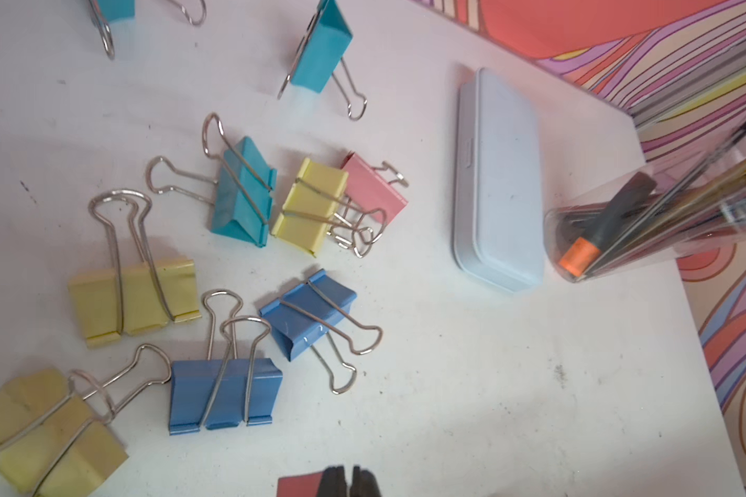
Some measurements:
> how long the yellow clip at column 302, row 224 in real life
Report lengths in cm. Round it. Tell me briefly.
Roughly 5 centimeters.
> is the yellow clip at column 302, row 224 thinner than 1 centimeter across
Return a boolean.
false
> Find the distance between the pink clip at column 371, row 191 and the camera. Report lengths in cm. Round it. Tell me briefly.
25 centimeters, roughly.
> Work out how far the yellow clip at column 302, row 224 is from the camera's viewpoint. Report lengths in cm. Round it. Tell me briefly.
Depth: 22 centimeters.
